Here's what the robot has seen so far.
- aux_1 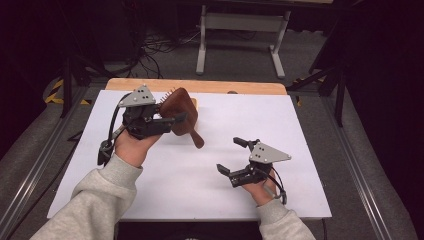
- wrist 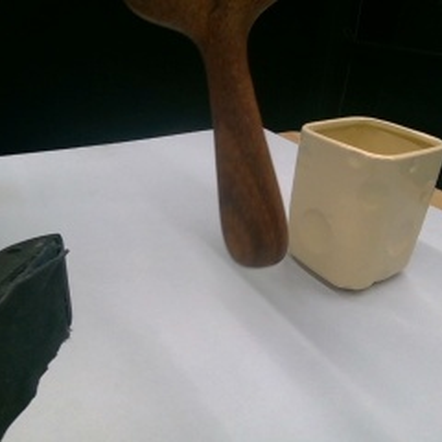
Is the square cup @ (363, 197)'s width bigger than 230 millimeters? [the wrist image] No
